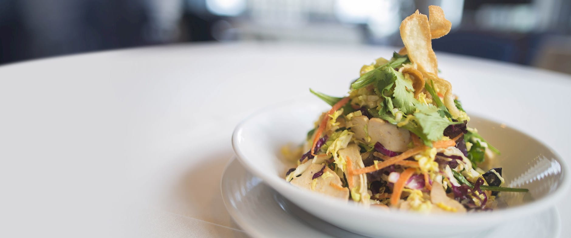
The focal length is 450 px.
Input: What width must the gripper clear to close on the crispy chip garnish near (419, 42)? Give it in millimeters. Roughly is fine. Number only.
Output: 20
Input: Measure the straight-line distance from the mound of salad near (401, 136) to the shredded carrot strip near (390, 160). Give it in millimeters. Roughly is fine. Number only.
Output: 22
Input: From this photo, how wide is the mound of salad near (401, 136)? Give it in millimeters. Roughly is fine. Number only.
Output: 142
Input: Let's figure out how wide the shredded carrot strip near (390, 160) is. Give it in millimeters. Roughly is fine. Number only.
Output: 4
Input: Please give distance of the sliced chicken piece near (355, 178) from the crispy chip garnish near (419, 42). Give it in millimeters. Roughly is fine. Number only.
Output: 111
